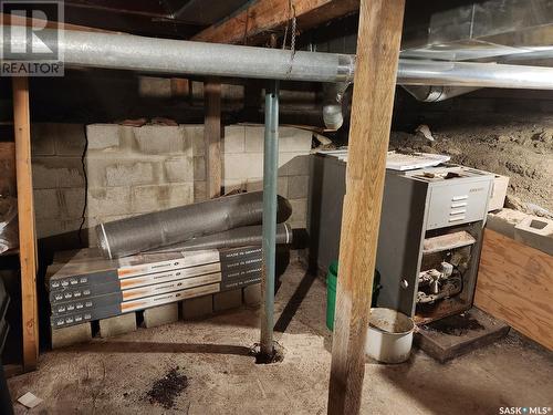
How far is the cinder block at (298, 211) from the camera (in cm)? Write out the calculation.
Edge pixels: (298, 198), (297, 228)
Real size ≈ 28.6 cm
Size in pixels = sqrt((298 - 297)^2 + (228 - 198)^2) = 30 px
Focal length ≈ 390 px
Depth = focal length * real size / size in pixels = 390 * 28.6 / 30 = 371.8 cm
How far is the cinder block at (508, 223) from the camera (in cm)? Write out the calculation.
Edge pixels: (486, 222), (519, 235)
Real size ≈ 25.9 cm
Size in pixels = sqrt((519 - 486)^2 + (235 - 222)^2) = 35 px
Depth = focal length * real size / size in pixels = 390 * 25.9 / 35 = 288.6 cm
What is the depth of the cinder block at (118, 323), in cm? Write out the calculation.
Edge pixels: (99, 330), (136, 321)
Real size ≈ 25.9 cm
Size in pixels = sqrt((136 - 99)^2 + (330 - 321)^2) = 38 px
Depth = focal length * real size / size in pixels = 390 * 25.9 / 38 = 265.8 cm
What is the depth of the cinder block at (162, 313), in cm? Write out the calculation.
Edge pixels: (143, 319), (178, 311)
Real size ≈ 26.2 cm
Size in pixels = sqrt((178 - 143)^2 + (319 - 311)^2) = 36 px
Depth = focal length * real size / size in pixels = 390 * 26.2 / 36 = 283.8 cm
